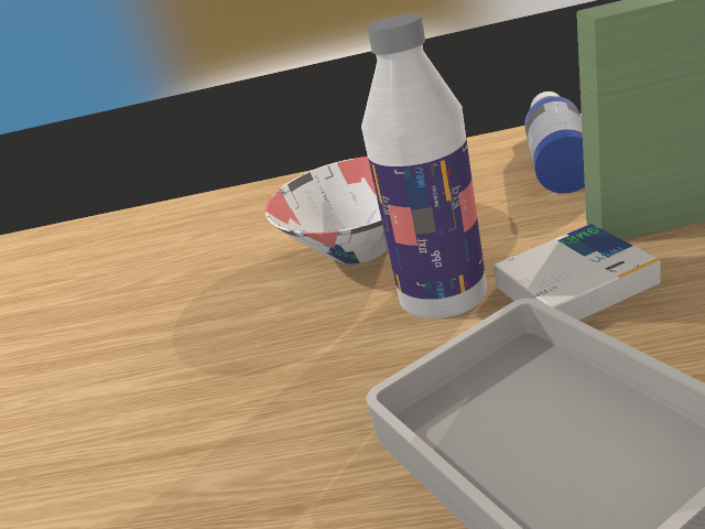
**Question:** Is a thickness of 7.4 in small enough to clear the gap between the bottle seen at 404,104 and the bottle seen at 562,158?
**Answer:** no

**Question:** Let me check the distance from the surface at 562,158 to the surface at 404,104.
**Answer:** 8.0 in

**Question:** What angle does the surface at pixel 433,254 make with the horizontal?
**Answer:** 90°

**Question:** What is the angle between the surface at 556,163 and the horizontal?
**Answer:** 90°

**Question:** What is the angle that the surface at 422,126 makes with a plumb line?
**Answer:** 24°

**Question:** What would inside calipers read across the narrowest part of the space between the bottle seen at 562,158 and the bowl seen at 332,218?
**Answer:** 3.4 in

